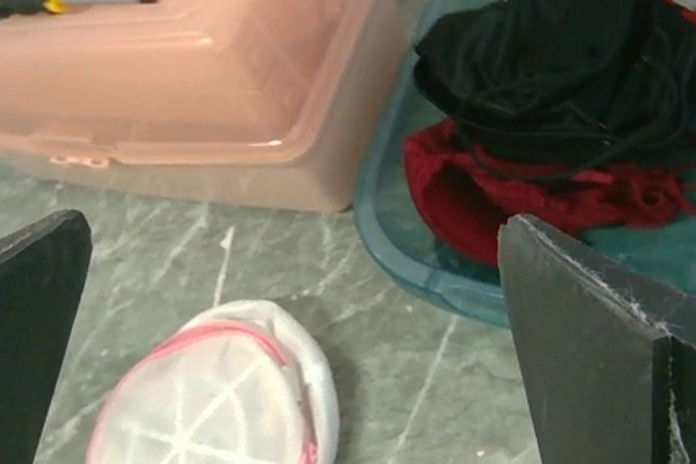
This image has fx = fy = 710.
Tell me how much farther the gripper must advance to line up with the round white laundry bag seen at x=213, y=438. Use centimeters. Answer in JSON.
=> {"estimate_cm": 6.1}
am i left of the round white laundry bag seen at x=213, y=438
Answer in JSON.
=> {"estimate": false}
